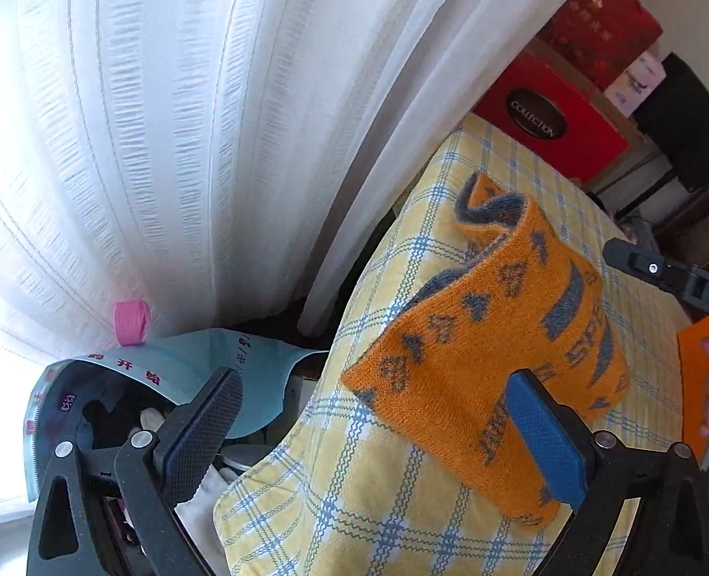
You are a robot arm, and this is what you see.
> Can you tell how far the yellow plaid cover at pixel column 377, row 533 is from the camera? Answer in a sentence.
The yellow plaid cover at pixel column 377, row 533 sits about 9.9 cm away.
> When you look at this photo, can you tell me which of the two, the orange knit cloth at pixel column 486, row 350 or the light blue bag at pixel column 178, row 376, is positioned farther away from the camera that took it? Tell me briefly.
The light blue bag.
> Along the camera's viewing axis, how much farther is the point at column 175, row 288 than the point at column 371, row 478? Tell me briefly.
The point at column 175, row 288 sits 18.7 cm further back.
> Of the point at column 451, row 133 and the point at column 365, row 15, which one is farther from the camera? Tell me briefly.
the point at column 451, row 133
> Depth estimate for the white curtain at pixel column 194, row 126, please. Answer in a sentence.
The white curtain at pixel column 194, row 126 sits about 14.5 cm away.
